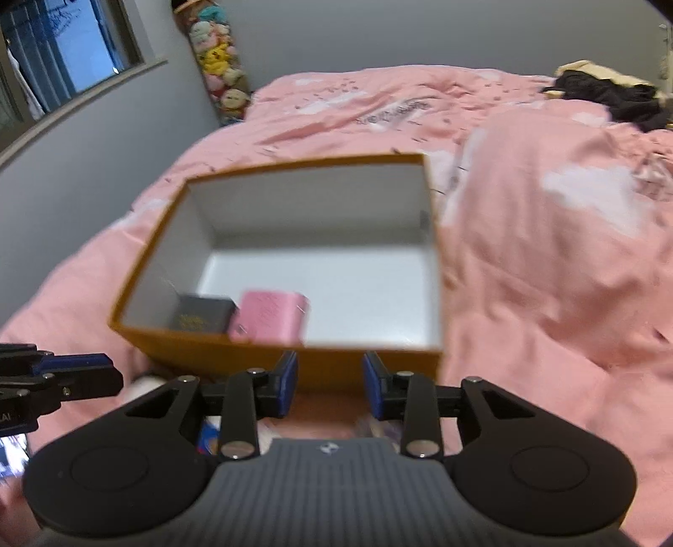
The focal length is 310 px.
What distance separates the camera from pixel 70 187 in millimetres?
975

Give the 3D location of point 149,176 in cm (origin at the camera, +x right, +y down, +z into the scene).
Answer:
(-100.1, -58.2, 143.4)

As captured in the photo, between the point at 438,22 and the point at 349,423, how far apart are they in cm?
193.9

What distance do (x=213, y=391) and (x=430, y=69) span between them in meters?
0.906

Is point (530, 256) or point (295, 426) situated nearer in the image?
point (530, 256)

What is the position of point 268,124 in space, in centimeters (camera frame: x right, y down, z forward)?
(-16.4, -40.4, 71.9)

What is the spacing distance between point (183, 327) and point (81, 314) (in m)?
0.131

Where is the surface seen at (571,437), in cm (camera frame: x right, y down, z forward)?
(5.2, 3.4, 4.8)

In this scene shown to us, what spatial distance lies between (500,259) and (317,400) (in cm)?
22.5

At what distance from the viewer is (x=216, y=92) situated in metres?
1.701

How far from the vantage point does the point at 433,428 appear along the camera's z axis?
0.215 feet

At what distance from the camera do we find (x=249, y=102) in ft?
5.900

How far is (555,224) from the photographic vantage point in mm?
218

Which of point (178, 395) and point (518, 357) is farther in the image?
point (518, 357)

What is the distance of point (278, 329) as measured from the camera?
32.8cm

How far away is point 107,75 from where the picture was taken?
116.0cm

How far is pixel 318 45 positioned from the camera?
1.502 meters

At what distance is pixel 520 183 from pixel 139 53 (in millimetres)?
2036

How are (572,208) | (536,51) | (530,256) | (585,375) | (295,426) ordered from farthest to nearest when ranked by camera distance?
(536,51) → (295,426) → (530,256) → (572,208) → (585,375)

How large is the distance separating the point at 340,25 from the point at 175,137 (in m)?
1.180

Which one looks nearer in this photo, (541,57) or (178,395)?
(178,395)

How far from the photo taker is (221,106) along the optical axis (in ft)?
5.803

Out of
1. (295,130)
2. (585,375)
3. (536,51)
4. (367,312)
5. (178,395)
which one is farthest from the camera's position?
(536,51)
